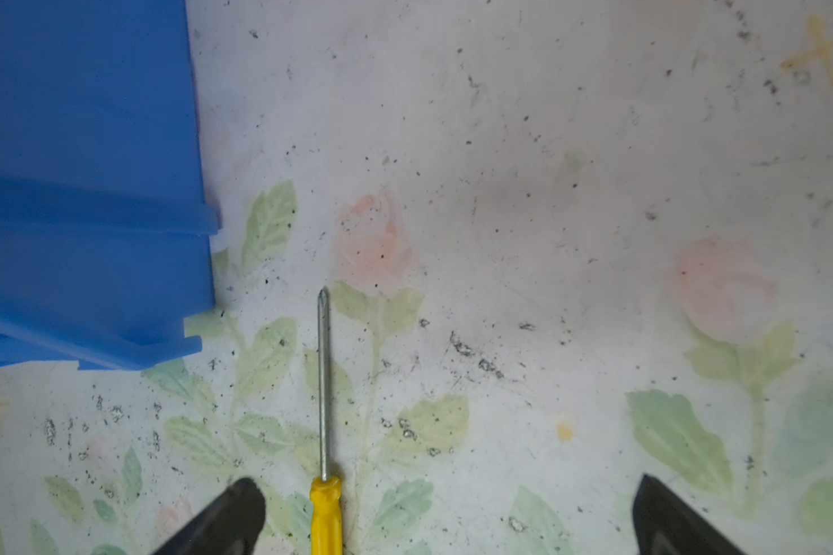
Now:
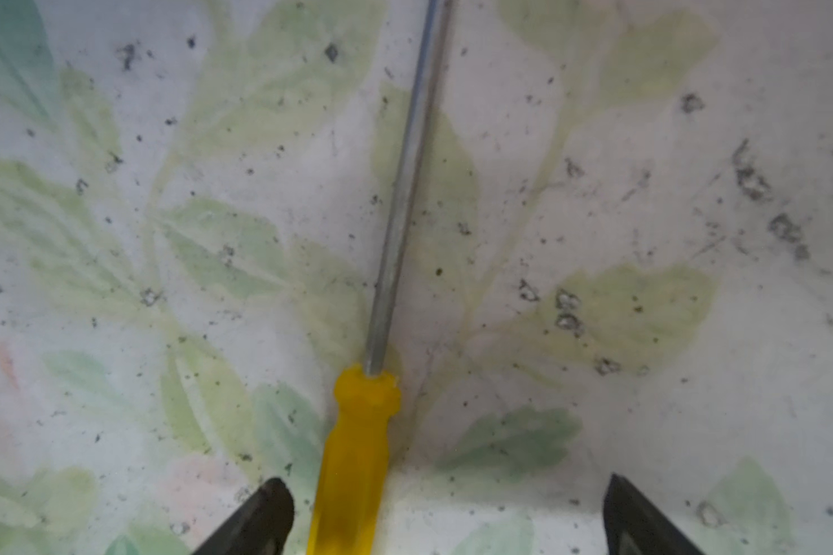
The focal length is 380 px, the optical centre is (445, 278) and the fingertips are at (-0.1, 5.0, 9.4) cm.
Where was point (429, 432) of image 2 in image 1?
[365, 504]
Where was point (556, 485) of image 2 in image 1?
[433, 521]
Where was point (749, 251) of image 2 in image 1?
[475, 380]
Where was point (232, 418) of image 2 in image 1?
[280, 515]
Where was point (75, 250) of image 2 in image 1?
[206, 448]
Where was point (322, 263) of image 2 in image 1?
[299, 430]
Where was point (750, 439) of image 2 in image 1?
[518, 475]
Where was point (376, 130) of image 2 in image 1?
[305, 368]
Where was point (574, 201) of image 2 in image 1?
[391, 377]
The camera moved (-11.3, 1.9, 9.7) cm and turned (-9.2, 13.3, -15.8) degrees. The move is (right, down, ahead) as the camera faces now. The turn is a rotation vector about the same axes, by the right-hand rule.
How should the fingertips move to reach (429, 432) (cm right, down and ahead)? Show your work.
Match in image 1: (365, 504)
Lens distortion: small
Corrected for the turn = (365, 504) rotated by (9.2, -13.3, 15.8) degrees = (224, 403)
Shift in x = 224 - 429 = -205 px
Pixels from centre = 224 - 445 = -221 px
Depth = (focal length × move right - pixels from centre × move ahead) / shift = (380 × (-11.3) - (-221) × 9.7) / (-205) = (-4294 - (-2143.7)) / (-205) = -2150.3 / (-205) = 10.5 cm
Right of the camera ≈ -0.5 cm
Down from the camera ≈ 4.0 cm
Offset = (right, down, depth) - fingertips = (-0.5, 4.0, 10.5) - (-0.1, 5.0, 9.4) = (-0.4, -1.0, 1.1) cm
Between the fingers? maybe
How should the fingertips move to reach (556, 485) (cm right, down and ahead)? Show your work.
Match in image 1: (433, 521)
Lens distortion: small
Corrected for the turn = (433, 521) rotated by (9.2, -13.3, 15.8) degrees = (291, 429)
Shift in x = 291 - 556 = -265 px
Pixels from centre = 291 - 445 = -154 px
Depth = (focal length × move right - pixels from centre × move ahead) / shift = (380 × (-11.3) - (-154) × 9.7) / (-265) = (-4294 - (-1493.8)) / (-265) = -2800.2 / (-265) = 10.6 cm
Right of the camera ≈ 3.1 cm
Down from the camera ≈ 5.4 cm
Offset = (right, down, depth) - fingertips = (3.1, 5.4, 10.6) - (-0.1, 5.0, 9.4) = (3.2, 0.4, 1.2) cm
Between the fingers? maybe
